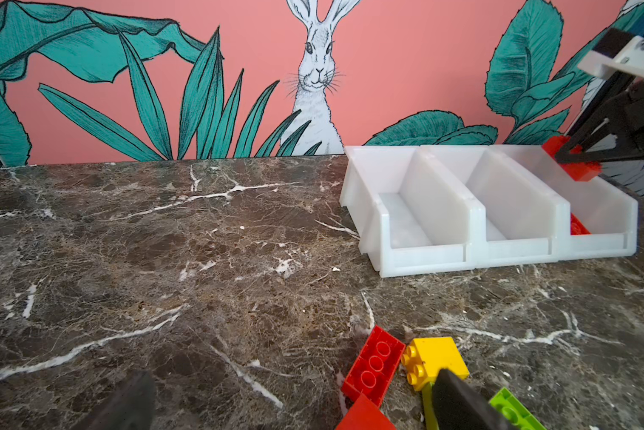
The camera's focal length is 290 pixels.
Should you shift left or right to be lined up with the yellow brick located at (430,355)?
My answer: right.
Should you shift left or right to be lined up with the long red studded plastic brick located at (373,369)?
My answer: right.
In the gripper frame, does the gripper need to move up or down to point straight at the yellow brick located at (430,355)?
In the gripper frame, pointing straight at the yellow brick located at (430,355) requires the gripper to move down.
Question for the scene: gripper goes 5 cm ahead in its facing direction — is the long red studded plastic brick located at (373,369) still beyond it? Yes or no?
yes
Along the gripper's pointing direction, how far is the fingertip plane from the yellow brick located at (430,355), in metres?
The yellow brick located at (430,355) is 0.114 m ahead.
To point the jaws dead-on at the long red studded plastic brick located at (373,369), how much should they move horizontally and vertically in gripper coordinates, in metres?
Aligning the claw with the long red studded plastic brick located at (373,369) in the tool frame takes 0.070 m right and 0.127 m down.
